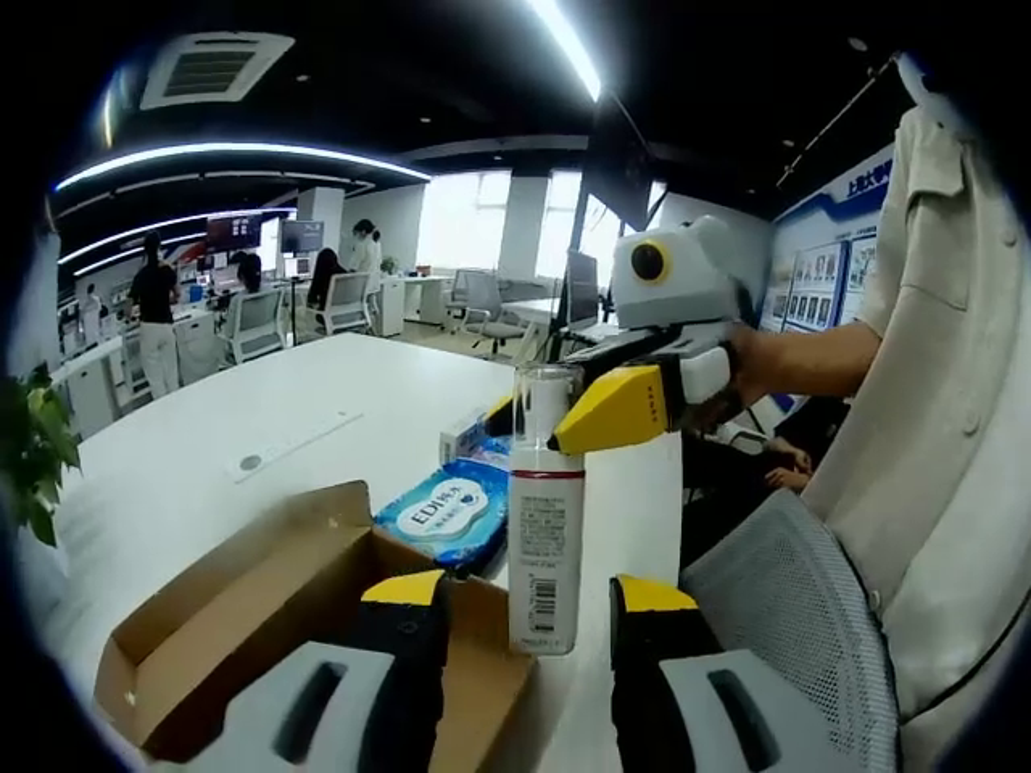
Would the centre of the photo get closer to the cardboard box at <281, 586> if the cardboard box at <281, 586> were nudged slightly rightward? Yes
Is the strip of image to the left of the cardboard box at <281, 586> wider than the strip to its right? No
